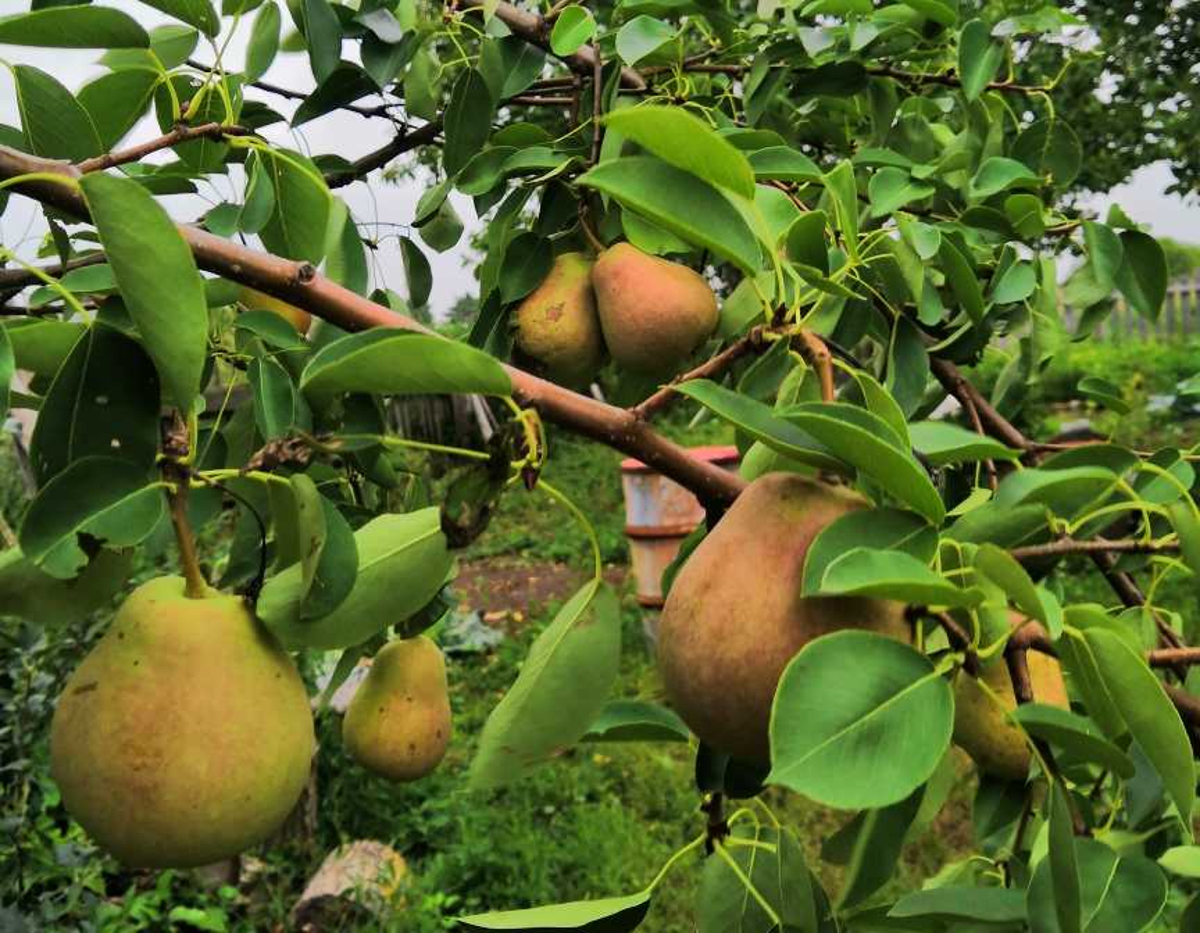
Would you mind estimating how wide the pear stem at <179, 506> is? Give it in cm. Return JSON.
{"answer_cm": 0.5}
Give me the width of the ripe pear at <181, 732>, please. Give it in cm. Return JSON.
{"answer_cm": 7.7}
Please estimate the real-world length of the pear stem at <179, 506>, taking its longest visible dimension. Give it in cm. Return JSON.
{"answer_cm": 5.3}
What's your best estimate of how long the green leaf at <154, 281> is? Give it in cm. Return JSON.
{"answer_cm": 6.7}
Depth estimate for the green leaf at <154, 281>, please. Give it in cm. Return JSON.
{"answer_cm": 45.3}
